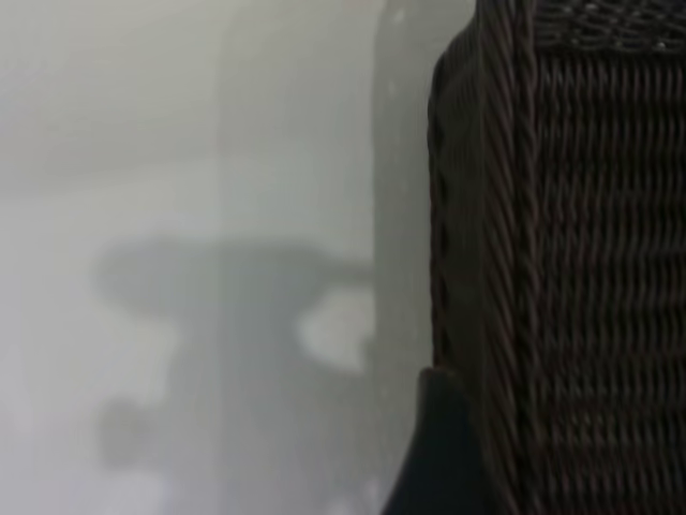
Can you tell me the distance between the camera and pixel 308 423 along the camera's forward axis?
0.281 metres

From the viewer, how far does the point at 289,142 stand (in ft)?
0.953

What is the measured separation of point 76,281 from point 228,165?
79mm

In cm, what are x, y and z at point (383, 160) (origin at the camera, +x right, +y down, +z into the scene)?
(1.5, -4.8, 29.7)

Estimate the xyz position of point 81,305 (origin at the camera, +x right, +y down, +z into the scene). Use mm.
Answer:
(-109, 16, 269)

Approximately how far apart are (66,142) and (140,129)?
3.0 centimetres

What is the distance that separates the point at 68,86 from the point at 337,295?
0.143 m

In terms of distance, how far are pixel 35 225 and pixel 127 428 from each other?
0.296 ft

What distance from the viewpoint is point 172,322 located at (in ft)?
0.902

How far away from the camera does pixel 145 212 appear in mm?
277

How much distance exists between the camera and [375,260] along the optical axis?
0.960ft

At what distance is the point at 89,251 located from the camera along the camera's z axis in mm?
272

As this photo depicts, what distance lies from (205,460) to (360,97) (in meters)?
0.172

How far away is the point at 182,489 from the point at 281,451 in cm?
4.2

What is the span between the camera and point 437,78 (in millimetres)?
290

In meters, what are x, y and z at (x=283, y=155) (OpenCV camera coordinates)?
(-0.029, -0.049, 0.289)

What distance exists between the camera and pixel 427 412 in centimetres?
10.6

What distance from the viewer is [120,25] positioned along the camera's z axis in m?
0.283
